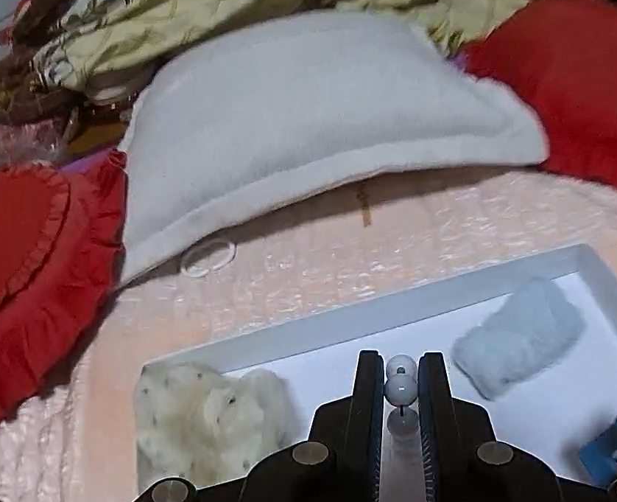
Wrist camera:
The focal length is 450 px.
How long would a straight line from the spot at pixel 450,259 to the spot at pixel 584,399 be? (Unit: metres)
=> 0.148
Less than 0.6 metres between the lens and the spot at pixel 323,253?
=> Yep
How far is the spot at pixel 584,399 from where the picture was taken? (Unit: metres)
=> 0.236
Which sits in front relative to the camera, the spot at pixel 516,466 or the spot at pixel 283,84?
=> spot at pixel 516,466
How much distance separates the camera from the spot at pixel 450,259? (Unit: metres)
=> 0.338
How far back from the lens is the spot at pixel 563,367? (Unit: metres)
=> 0.255
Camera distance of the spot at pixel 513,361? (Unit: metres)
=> 0.236
